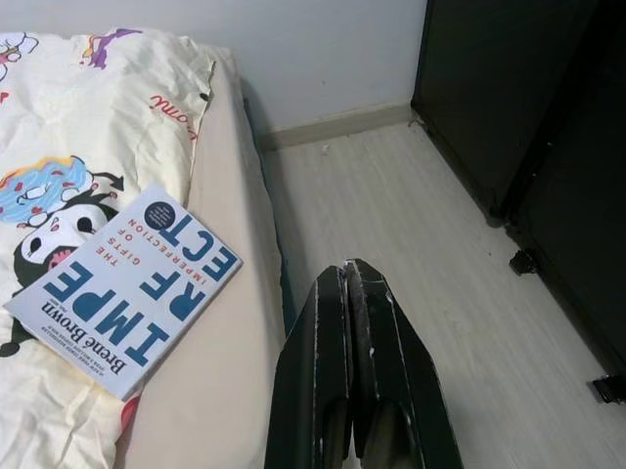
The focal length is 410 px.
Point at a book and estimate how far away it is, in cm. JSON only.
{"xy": [121, 288], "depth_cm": 44.7}
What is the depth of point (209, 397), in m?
0.424
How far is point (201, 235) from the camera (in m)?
0.505
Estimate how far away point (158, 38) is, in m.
0.755
